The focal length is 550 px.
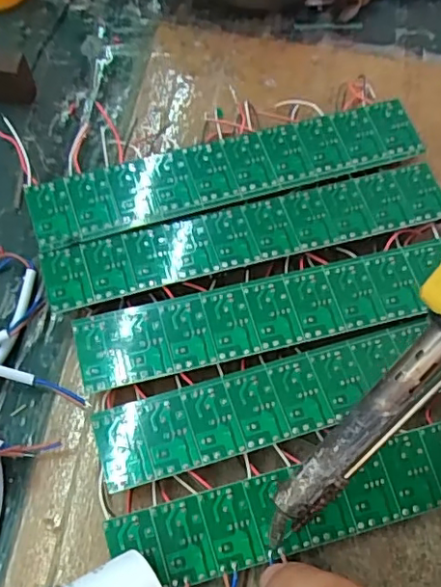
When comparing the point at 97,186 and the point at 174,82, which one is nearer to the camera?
the point at 97,186

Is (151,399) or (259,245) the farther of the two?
(259,245)

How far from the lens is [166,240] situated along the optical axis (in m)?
0.282

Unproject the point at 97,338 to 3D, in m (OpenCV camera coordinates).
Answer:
(-0.056, 0.024, 0.256)

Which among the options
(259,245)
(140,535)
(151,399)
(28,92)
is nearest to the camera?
(140,535)

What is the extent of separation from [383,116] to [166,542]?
0.249 m

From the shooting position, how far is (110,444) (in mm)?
229

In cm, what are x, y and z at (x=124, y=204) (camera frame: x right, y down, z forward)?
(-4.7, -3.8, 29.3)

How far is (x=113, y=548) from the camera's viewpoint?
0.676ft

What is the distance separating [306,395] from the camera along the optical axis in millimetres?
240

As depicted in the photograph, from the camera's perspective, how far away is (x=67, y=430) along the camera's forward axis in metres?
0.248

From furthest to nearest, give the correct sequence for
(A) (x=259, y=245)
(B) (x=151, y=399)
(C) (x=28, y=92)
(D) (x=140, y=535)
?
(C) (x=28, y=92), (A) (x=259, y=245), (B) (x=151, y=399), (D) (x=140, y=535)

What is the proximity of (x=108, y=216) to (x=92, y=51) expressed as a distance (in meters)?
0.134

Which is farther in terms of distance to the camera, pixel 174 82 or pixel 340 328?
pixel 174 82

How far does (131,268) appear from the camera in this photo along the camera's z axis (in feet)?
0.900

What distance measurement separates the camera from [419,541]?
0.219 m

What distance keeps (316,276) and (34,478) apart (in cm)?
16.3

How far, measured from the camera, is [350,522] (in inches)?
8.37

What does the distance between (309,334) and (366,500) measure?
80 mm

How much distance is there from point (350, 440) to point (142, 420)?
0.318ft

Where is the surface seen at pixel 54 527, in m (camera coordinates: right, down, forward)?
(-0.074, 0.104, 0.225)

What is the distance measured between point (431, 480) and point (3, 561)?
0.191 metres

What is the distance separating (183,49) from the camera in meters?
0.376
